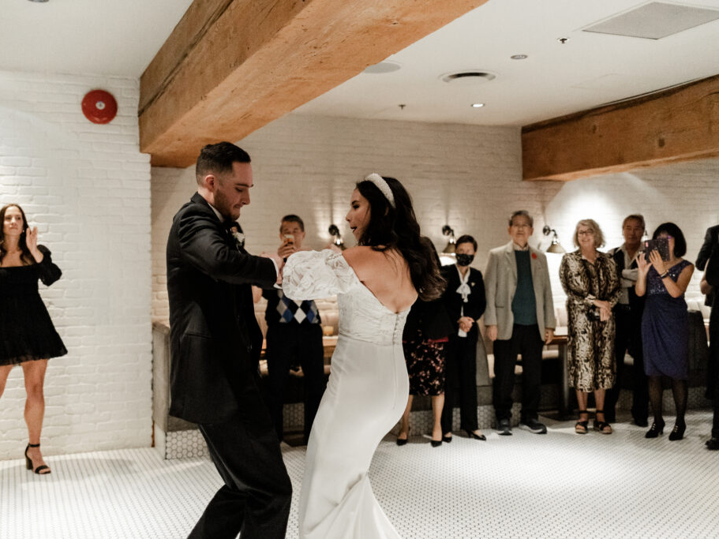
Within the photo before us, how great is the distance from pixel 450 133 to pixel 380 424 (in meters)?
5.58

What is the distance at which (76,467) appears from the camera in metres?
5.03

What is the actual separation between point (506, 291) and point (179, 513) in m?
3.15

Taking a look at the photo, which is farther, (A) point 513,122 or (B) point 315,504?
(A) point 513,122

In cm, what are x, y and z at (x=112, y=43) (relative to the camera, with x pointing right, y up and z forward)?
(-167, 152, 468)

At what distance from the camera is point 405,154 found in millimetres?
7651

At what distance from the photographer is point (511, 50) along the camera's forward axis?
5002 millimetres

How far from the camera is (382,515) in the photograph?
9.45 feet

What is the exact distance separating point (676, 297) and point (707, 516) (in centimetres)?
212

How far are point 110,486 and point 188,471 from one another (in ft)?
1.74

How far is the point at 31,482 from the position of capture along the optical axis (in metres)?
4.67

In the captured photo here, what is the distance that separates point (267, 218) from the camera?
701cm

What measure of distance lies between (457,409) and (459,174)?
2.96 metres

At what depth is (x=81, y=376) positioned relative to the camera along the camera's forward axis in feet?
18.0

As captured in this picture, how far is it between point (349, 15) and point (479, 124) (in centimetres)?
550

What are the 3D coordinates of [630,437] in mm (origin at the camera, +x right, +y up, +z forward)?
(2223, -1381, 5781)

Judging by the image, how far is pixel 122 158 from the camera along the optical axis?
18.3 feet

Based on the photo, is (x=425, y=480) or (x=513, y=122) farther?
(x=513, y=122)

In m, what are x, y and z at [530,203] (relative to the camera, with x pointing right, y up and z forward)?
(2.01, 0.78, 8.23)

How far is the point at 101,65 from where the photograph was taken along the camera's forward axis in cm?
523

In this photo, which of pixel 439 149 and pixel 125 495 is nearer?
pixel 125 495

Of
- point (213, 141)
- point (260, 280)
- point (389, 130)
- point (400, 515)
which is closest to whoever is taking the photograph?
point (260, 280)

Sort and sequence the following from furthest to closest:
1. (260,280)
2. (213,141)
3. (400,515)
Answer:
(213,141), (400,515), (260,280)
